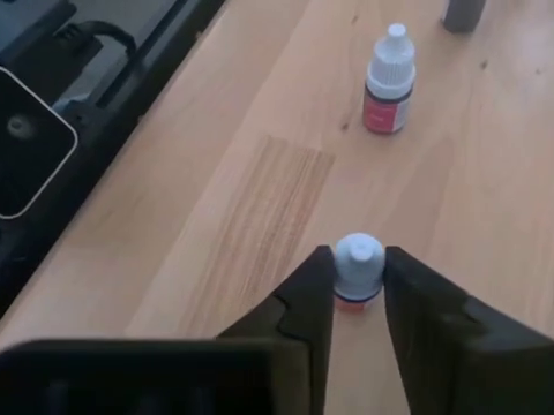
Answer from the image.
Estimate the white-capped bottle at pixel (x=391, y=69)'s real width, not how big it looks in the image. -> roughly 1.7 centimetres
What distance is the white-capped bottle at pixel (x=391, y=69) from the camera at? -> roughly 13.3 centimetres
